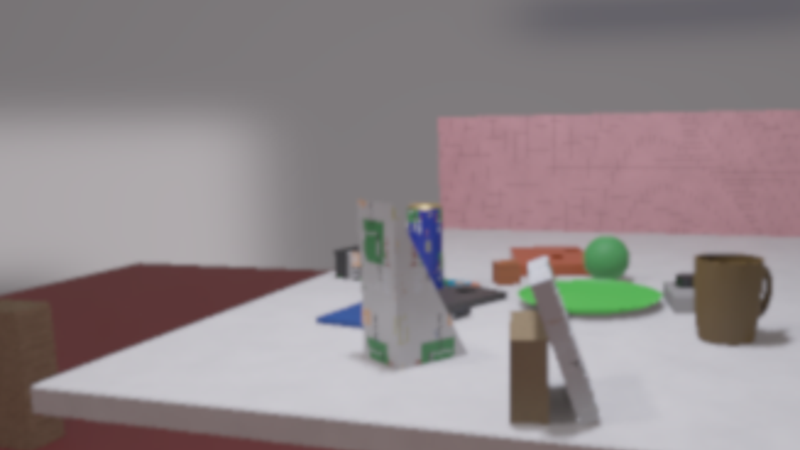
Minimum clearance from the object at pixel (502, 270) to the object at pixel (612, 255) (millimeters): 102 mm
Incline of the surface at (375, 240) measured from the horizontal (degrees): 90°
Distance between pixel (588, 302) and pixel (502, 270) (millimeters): 176 mm
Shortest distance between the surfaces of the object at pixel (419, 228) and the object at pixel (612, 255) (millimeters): 226 mm
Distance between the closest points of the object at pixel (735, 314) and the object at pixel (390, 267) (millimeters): 265 mm
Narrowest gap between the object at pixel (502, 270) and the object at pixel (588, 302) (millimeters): 66 mm
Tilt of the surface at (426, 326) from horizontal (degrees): 90°
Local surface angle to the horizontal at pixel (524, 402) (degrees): 90°
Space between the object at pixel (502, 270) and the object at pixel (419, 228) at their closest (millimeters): 89 mm
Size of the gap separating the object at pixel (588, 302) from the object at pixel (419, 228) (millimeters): 127 mm
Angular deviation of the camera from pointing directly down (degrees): 83°
